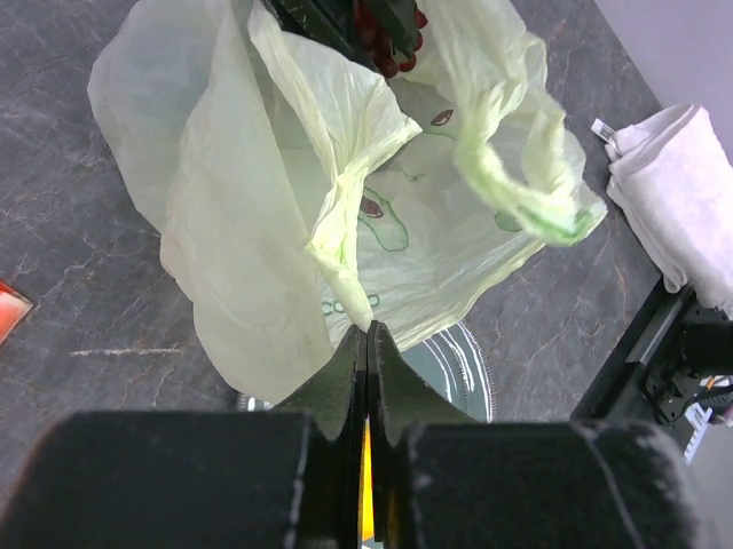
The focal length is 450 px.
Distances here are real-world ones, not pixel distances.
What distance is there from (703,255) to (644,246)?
0.067 meters

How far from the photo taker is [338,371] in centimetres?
10.1

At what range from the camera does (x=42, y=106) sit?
1.011ft

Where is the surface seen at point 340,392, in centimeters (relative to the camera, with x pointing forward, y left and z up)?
(8.8, 0.6, -2.3)

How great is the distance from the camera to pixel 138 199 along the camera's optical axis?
1.014 feet

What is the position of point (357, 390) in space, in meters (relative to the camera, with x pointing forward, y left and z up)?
(0.090, 0.003, -0.023)

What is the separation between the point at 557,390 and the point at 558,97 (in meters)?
0.352

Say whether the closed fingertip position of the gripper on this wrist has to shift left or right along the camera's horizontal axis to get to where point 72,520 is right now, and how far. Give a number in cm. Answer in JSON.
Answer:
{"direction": "left", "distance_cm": 1.8}

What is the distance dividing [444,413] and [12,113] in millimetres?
364

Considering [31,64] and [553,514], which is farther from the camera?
[31,64]

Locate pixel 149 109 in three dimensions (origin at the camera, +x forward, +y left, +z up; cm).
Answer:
(28.3, 14.2, 10.6)

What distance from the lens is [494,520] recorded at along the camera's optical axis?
0.030 meters

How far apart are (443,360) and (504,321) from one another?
90 millimetres

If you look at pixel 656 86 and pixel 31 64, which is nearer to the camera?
pixel 31 64

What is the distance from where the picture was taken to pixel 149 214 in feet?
1.027

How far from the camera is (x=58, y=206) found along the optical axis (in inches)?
11.83

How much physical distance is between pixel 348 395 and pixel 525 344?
39.8 centimetres

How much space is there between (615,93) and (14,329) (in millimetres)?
705

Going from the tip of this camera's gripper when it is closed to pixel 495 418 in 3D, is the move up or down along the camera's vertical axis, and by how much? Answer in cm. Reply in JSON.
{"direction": "down", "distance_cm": 11.4}

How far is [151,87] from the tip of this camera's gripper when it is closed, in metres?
0.235

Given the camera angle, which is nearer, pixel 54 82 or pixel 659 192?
pixel 54 82

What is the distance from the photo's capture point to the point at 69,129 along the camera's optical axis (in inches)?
12.30

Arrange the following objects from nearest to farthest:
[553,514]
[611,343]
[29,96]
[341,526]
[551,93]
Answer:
1. [553,514]
2. [341,526]
3. [29,96]
4. [611,343]
5. [551,93]

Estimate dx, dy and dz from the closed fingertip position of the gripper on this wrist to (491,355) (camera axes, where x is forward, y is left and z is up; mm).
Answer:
(280, -116, -57)

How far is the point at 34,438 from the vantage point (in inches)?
10.67

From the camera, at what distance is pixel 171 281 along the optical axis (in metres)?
0.321

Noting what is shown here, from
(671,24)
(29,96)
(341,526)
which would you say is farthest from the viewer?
(671,24)
